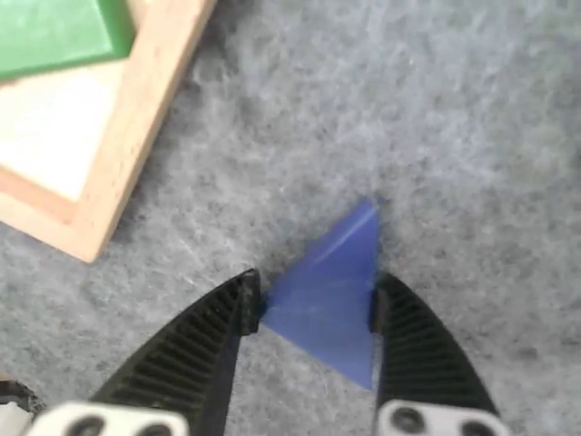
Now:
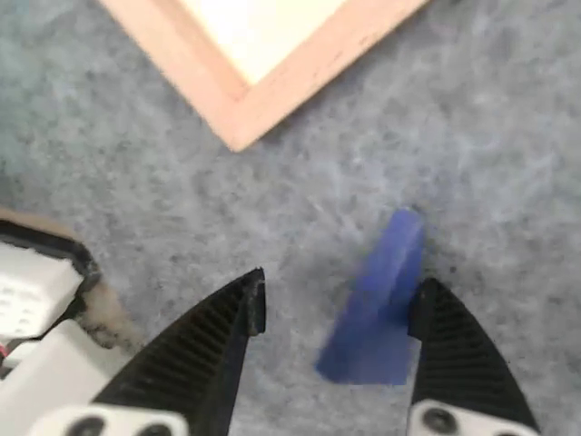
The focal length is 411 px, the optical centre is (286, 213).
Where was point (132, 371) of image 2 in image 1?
on the gripper
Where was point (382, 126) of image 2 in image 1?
[202, 199]
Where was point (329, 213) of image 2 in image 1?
[203, 281]
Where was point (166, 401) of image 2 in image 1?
on the gripper
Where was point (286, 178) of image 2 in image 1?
[153, 266]
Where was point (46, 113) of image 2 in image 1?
out of view
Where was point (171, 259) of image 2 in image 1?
[98, 368]
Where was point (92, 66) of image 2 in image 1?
out of view
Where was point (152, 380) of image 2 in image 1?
on the gripper
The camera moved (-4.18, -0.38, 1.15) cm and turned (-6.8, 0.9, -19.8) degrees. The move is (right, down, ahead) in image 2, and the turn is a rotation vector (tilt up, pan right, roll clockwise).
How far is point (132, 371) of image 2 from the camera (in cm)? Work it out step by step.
Same point in image 1: it moves with the camera, so can't triangulate
Depth by eye ≈ 8.6 cm
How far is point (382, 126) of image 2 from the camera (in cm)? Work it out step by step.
Same point in image 1: (202, 199)
Lens distortion: small
Corrected for the turn = (202, 199) rotated by (6.8, -0.9, 19.8) degrees = (212, 121)
Parallax in x = 212 - 382 = -170 px
Pixels from centre = 212 - 286 = -74 px
Depth = (focal length · move right - pixels from centre · move ahead) / parallax = (411 · (-4.18) - (-74) · 1.15) / (-170) = (-1717.98 - (-85.1)) / (-170) = -1632.88 / (-170) = 9.6 cm
